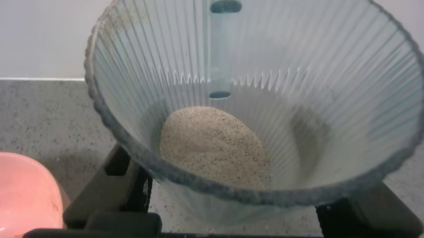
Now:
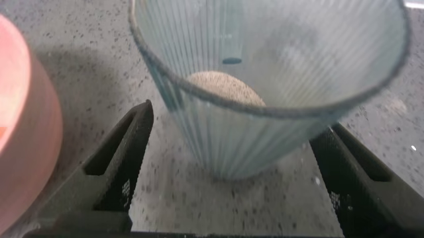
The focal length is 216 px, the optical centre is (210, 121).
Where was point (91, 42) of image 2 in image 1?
[91, 144]
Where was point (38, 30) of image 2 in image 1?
[47, 137]
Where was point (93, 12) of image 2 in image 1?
[90, 116]
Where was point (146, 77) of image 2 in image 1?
hidden
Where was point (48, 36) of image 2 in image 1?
[55, 142]
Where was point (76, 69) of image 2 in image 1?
[81, 169]
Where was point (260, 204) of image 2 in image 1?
out of view
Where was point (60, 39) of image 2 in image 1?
[66, 144]
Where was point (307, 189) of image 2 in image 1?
out of view
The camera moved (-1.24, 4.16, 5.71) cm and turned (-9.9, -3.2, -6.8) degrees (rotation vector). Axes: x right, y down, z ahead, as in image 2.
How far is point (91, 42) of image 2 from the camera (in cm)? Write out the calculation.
In image 1: (91, 144)
Lens distortion: small
Corrected for the turn = (91, 144) rotated by (9.9, 3.2, 6.8) degrees = (106, 93)
Parallax in y = 93 - 42 = 51 px
Pixels from centre = 93 - 121 = -28 px
Depth = (focal length * move down - pixels from centre * move ahead) / parallax = (216 * 4.16 - (-28) * 5.71) / 51 = (898.56 - (-159.88)) / 51 = 1058.44 / 51 = 20.8 cm
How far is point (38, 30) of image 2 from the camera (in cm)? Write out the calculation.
In image 1: (47, 137)
Lens distortion: small
Corrected for the turn = (47, 137) rotated by (9.9, 3.2, 6.8) degrees = (65, 82)
Parallax in y = 82 - 30 = 52 px
Pixels from centre = 82 - 121 = -39 px
Depth = (focal length * move down - pixels from centre * move ahead) / parallax = (216 * 4.16 - (-39) * 5.71) / 52 = (898.56 - (-222.69)) / 52 = 1121.25 / 52 = 21.6 cm
